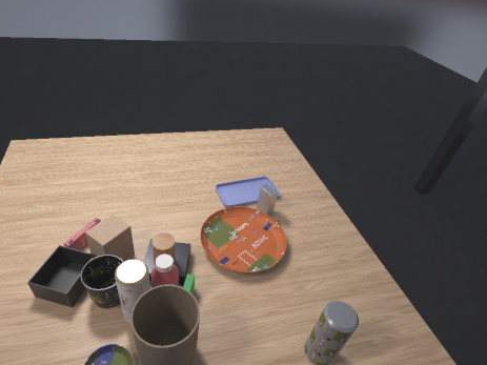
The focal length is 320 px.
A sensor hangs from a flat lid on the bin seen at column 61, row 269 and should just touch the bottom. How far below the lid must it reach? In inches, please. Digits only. 2
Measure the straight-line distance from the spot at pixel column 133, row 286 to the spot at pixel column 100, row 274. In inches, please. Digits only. 6
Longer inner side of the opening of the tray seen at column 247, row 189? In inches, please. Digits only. 6
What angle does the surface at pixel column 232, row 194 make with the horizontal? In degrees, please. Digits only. 0
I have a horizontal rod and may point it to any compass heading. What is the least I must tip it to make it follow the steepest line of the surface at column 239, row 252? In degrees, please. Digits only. 0
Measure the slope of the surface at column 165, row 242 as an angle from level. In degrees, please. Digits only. 1
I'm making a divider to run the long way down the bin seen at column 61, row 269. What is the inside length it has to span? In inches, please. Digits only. 3
